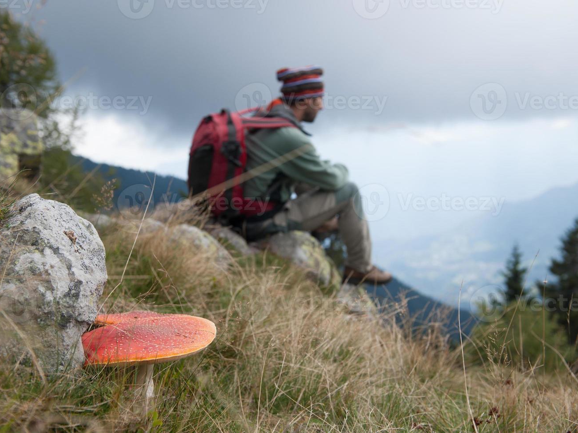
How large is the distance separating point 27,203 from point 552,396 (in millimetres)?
2600

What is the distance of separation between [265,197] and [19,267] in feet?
12.6

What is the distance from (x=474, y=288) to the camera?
3.70 metres

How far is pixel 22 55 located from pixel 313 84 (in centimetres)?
317

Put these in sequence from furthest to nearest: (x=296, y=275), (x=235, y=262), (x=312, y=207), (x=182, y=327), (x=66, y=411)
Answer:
(x=312, y=207) → (x=296, y=275) → (x=235, y=262) → (x=182, y=327) → (x=66, y=411)

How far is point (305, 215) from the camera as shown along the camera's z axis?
5.59 m

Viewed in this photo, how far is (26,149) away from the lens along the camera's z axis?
5721mm

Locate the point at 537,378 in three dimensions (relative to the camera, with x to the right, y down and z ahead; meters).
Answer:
(1.69, 1.10, 2.93)

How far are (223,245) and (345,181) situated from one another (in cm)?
181

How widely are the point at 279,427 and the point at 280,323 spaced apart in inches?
34.1

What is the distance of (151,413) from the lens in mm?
1268

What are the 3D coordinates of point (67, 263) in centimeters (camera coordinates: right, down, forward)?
(-68, 15, 132)

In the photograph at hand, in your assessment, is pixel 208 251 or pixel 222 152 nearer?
pixel 208 251

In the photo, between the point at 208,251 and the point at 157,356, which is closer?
the point at 157,356

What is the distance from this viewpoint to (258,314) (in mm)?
2570

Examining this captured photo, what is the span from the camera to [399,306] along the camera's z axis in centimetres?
298

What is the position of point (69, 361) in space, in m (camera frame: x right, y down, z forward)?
(-0.65, 0.43, 1.26)

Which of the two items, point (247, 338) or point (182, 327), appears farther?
point (247, 338)

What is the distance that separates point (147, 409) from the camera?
4.25ft

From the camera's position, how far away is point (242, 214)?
5.25m

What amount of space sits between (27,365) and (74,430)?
0.76 feet

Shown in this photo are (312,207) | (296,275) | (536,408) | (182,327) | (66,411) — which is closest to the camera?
(66,411)

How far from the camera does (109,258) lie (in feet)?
9.38
